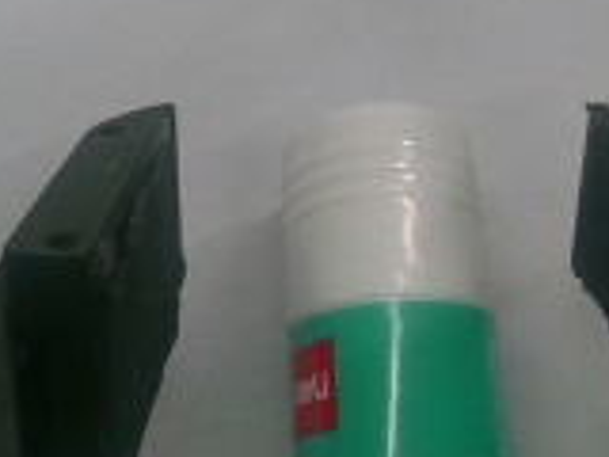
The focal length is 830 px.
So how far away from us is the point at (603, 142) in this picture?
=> 9.2 cm.
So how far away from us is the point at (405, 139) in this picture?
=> 10.1 cm.
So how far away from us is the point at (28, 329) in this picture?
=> 7.0 cm.
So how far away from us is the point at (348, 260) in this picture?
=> 9.7 cm.
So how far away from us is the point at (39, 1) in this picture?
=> 13.7 cm.
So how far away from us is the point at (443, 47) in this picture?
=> 13.7 cm.
